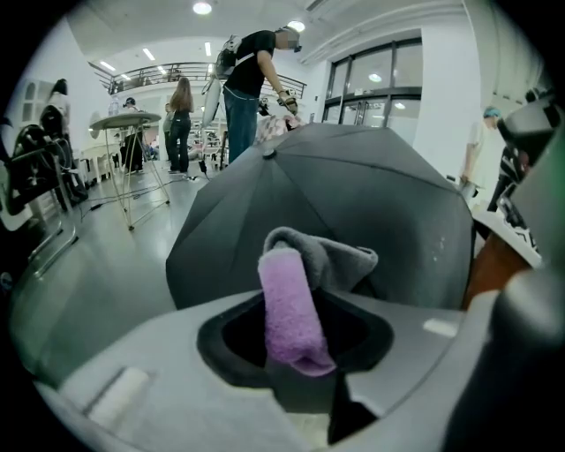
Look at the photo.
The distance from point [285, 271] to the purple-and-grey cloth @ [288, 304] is 1.9cm.
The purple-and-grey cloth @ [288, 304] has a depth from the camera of 6.9cm.
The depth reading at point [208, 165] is 230.6cm.
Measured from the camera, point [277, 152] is 22.2cm away.
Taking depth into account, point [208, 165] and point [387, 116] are 430.6cm apart.
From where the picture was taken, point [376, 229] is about 14.3cm away.
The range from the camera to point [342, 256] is 11.4cm.
